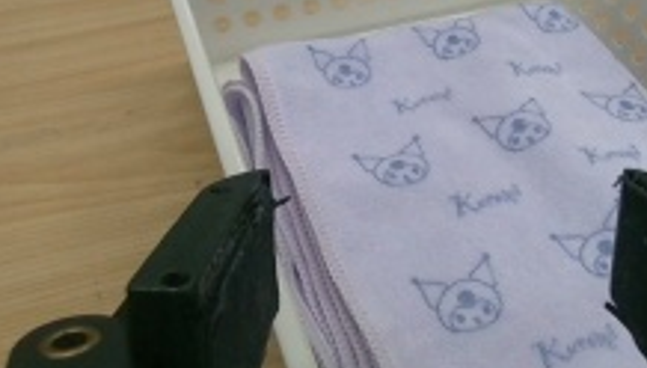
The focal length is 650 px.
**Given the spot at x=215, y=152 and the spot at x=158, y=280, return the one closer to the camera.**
the spot at x=158, y=280

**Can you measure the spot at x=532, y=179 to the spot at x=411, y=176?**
4.6 cm

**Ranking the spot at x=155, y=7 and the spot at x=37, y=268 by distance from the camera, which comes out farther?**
the spot at x=155, y=7

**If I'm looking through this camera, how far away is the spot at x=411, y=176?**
23.9 cm

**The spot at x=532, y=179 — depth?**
23.5 cm

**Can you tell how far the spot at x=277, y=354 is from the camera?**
22.5 cm

